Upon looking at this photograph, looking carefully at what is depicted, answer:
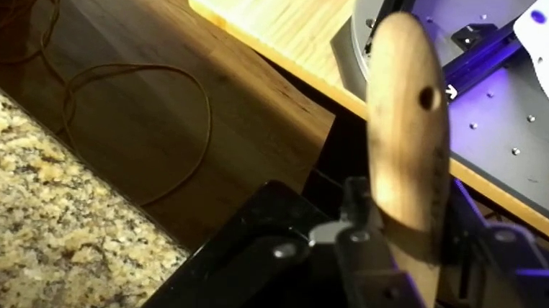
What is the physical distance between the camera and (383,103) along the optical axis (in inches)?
5.45

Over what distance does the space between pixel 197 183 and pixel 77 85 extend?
41.9cm

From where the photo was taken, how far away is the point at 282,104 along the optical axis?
4.883 ft

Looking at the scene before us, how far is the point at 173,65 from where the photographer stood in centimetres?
149.9

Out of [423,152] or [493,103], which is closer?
[423,152]

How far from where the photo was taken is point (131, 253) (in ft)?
1.256

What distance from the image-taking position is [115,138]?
4.512ft

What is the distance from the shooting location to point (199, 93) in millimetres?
1468

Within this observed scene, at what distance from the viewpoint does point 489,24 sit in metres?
0.450

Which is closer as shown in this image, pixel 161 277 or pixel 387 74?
pixel 387 74

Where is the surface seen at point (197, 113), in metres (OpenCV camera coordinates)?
(-0.204, -0.109, 1.439)

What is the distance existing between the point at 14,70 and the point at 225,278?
1.492 m

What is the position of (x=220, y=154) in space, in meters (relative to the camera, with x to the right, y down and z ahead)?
(-0.140, 0.001, 1.391)

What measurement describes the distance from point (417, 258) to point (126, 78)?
55.15 inches

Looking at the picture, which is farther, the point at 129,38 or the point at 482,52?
the point at 129,38

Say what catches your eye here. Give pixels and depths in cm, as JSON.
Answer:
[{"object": "brown wood-plank floor", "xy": [135, 124], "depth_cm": 140.1}, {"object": "light-tan wooden spoon", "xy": [408, 116], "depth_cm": 13.6}]

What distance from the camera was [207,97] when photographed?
4.812ft

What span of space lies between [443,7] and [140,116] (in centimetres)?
105.9
